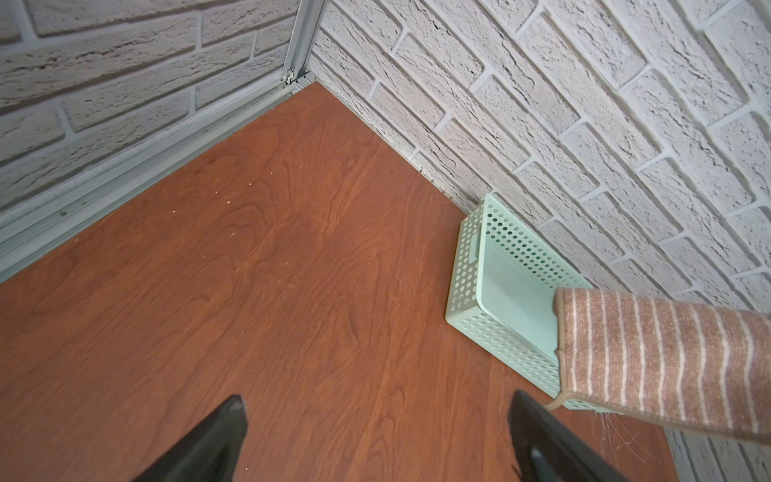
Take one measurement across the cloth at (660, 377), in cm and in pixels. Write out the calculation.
Real span ≈ 12.3 cm
Edges: (654, 422), (673, 301)
Span in pixels = √((673 - 654)² + (422 - 301)²) = 122 px
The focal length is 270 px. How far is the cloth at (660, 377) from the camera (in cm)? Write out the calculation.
Distance = focal length · real span / span in pixels = 270 · 12.3 / 122 = 27.2 cm
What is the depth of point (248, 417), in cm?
25.0
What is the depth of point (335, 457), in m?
0.27
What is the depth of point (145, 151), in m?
0.33
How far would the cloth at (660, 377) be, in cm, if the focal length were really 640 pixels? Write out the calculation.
Distance = focal length · real span / span in pixels = 640 · 12.3 / 122 = 64.5 cm
